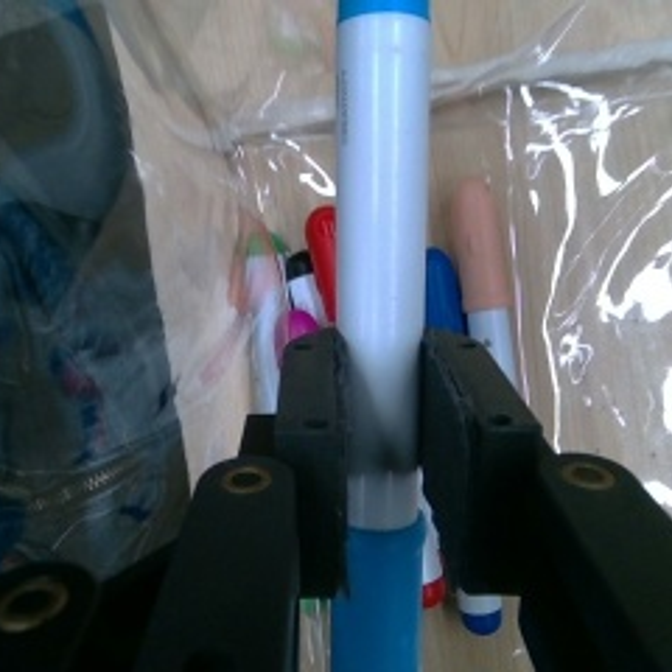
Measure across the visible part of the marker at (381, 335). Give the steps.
Real span ≈ 1.4 cm
Edges: (342, 335), (421, 336)
Span in the image = √((421 − 342)² + (336 − 335)²) = 79 px
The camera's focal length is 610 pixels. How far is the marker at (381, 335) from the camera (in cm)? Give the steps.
Distance from the camera = focal length × real span ÷ span in the image = 610 × 1.4 ÷ 79 = 10.8 cm
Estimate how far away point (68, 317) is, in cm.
27.7
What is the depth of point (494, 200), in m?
0.222
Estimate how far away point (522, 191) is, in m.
0.223
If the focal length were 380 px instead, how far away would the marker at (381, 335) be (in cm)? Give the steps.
Distance from the camera = focal length × real span ÷ span in the image = 380 × 1.4 ÷ 79 = 6.7 cm
